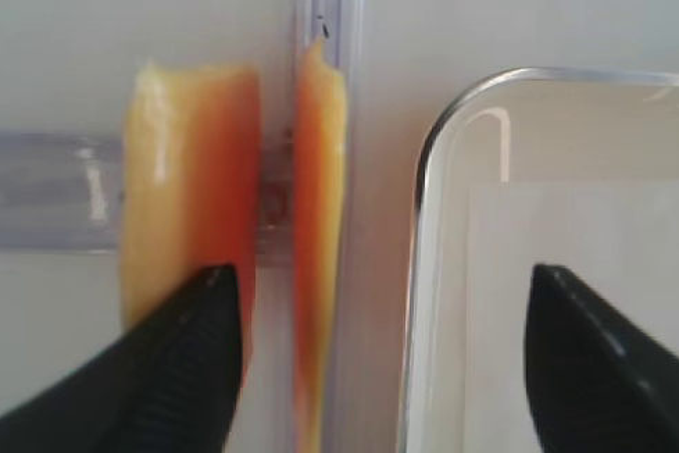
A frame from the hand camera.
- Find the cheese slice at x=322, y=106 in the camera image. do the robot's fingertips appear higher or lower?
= lower
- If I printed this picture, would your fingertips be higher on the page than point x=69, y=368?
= yes
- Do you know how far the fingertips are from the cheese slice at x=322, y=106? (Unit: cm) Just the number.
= 3.8
